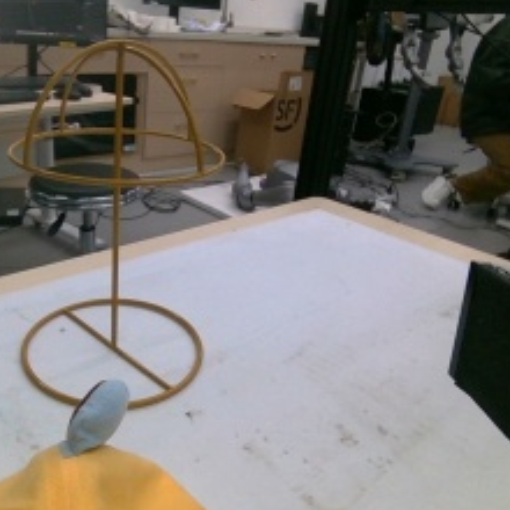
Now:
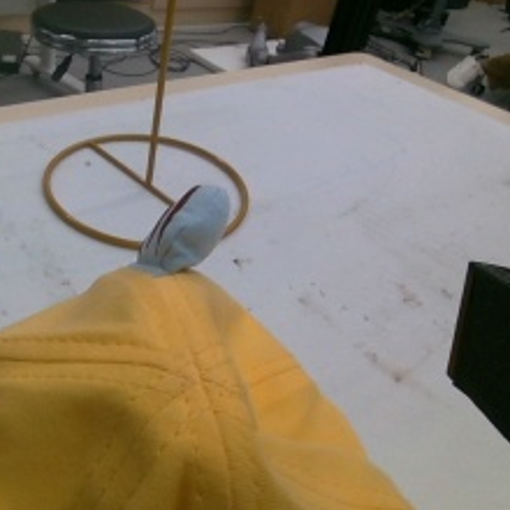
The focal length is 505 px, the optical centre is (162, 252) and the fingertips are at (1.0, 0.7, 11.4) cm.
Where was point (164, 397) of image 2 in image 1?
out of view
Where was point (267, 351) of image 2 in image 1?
[179, 507]
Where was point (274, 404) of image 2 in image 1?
out of view
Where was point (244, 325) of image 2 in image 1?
[159, 485]
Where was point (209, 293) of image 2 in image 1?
[105, 468]
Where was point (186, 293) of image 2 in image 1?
[81, 471]
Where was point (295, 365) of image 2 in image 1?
out of view
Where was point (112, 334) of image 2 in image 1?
out of view
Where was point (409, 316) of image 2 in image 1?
[345, 455]
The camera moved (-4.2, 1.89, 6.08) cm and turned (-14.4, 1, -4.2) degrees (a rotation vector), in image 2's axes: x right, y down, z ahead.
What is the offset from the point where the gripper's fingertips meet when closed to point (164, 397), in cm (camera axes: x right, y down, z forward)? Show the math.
In image 1: out of view, so can't triangulate
Estimated depth ≈ 10.6 cm
Right of the camera = (x - centre x) * depth / focal length = (164 - 162) * 10.6 / 505 = 0.0 cm
Down from the camera = (y - centre y) * depth / focal length = (397 - 252) * 10.6 / 505 = 3.0 cm
From the fingertips = (right, down, depth) - fingertips = (0.0, 3.0, 10.6) - (1.0, 0.7, 11.4) = (-1.0, 2.3, -0.8) cm
Between the fingers? no
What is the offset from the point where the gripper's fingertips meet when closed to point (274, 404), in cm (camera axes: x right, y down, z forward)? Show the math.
In image 1: out of view, so can't triangulate
Estimated depth ≈ 15.9 cm
Right of the camera = (x - centre x) * depth / focal length = (274 - 162) * 15.9 / 505 = 3.5 cm
Down from the camera = (y - centre y) * depth / focal length = (404 - 252) * 15.9 / 505 = 4.8 cm
From the fingertips = (right, down, depth) - fingertips = (3.5, 4.8, 15.9) - (1.0, 0.7, 11.4) = (2.5, 4.1, 4.5) cm
Between the fingers? no
